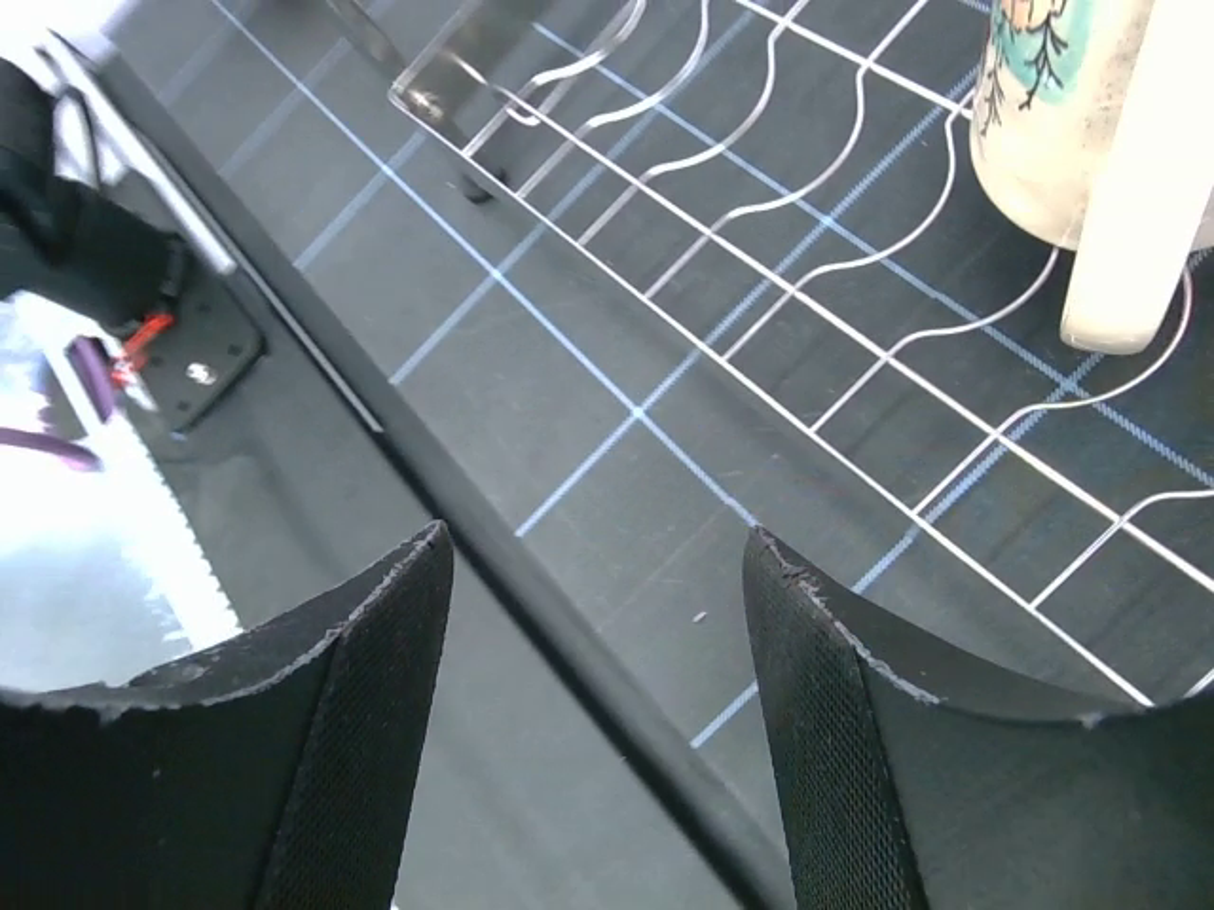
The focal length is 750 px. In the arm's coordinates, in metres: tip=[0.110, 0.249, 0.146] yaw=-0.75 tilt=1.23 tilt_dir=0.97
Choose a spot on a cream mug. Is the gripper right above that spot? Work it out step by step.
Cream mug: at (1089, 133)
Going straight down, the gripper lands at: (740, 618)
Gap right in the image ≈ 0.111 m
Gap up in the image ≈ 0.099 m
Image right, in the arm's axes = (cos(yaw), sin(yaw)) = (cos(-0.75), sin(-0.75)) = (0.732, -0.682)
Image up, in the arm's axes = (-sin(yaw), cos(yaw)) = (0.682, 0.732)
Move = gap right × image right + gap up × image up = 0.111 × (0.732, -0.682) + 0.099 × (0.682, 0.732) = (0.149, -0.003) m
New position = tip + move = (0.110, 0.249) + (0.149, -0.003) = (0.259, 0.246) m
Distance to move = √(0.149² + (-0.003)²) = 0.149 m
Lined up (within 0.02 m)? 0.149 ≥ 0.02, so no
